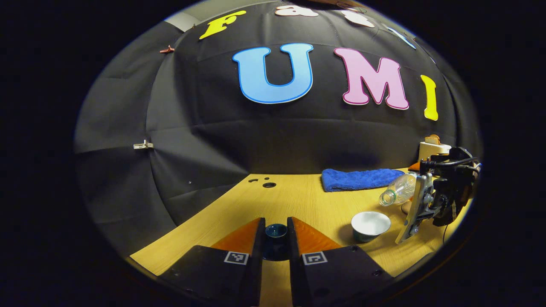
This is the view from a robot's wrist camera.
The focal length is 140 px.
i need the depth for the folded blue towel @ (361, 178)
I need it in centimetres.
approx. 44.0 centimetres
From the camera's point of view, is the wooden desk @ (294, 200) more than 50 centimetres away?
no
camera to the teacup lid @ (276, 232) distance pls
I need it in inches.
approx. 4.7 inches
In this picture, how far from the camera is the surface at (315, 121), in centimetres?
approx. 47.5 centimetres
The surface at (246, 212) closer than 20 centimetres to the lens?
no
